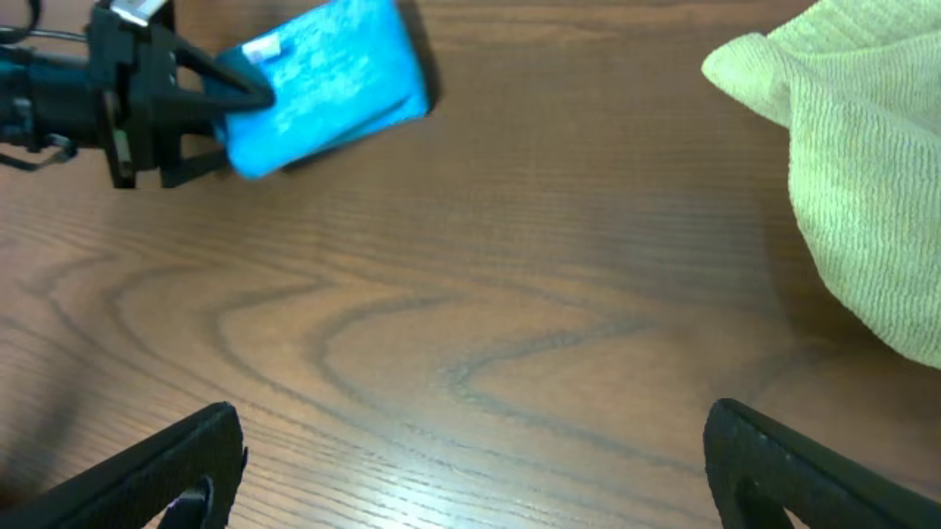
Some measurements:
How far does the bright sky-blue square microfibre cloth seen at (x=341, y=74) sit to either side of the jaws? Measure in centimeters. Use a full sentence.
With respect to the gripper tips, the lateral displacement of the bright sky-blue square microfibre cloth seen at (x=341, y=74) is 9 cm to the left.
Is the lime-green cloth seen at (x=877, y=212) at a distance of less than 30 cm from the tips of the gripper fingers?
Yes.
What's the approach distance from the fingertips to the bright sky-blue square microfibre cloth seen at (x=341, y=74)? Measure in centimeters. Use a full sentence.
Looking down the gripper's axis, the fingertips are behind the bright sky-blue square microfibre cloth seen at (x=341, y=74) by 28 cm.
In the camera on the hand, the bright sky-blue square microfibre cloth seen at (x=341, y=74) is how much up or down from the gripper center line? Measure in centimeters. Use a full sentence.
In the tool frame, the up-or-down offset from the tool line to the bright sky-blue square microfibre cloth seen at (x=341, y=74) is 5 cm up.
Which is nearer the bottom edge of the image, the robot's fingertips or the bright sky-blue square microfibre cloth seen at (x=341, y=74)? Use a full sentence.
The robot's fingertips are nearer the bottom of the image than the bright sky-blue square microfibre cloth seen at (x=341, y=74).
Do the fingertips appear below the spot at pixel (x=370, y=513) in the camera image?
No.
